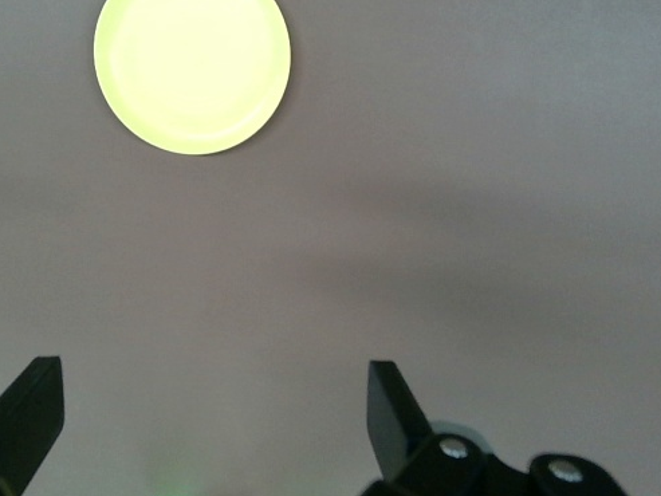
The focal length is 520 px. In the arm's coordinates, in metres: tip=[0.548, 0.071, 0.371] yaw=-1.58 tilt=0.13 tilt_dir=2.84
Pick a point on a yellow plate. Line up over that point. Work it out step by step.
Yellow plate: at (191, 35)
Spot straight below the gripper: (254, 157)
Offset right in the image ≈ -0.058 m
Offset up in the image ≈ 0.117 m
Image right, in the arm's axes = (cos(yaw), sin(yaw)) = (cos(-1.58), sin(-1.58)) = (-0.009, -1.000)
Image up, in the arm's axes = (-sin(yaw), cos(yaw)) = (1.000, -0.009)
Move = offset right · image right + offset up · image up = -0.058 · (-0.009, -1.000) + 0.117 · (1.000, -0.009) = (0.118, 0.057) m
Target = tip + move = (0.548, 0.071) + (0.118, 0.057) = (0.666, 0.128) m
Length of the move = √(0.118² + 0.057²) = 0.131 m
Lined up before moving (within 0.02 m)? 0.131 ≥ 0.02, so no
